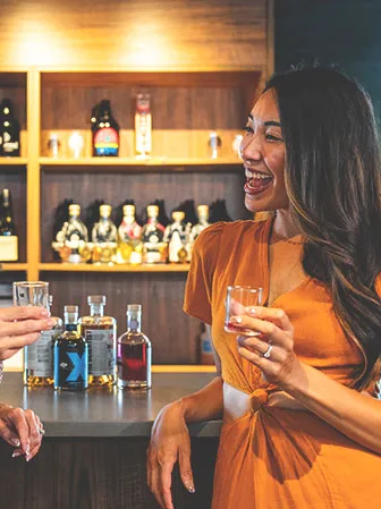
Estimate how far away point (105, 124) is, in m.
3.230
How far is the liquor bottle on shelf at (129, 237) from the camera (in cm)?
322.7
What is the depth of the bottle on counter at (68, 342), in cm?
179.7
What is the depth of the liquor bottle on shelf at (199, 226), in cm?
323.2
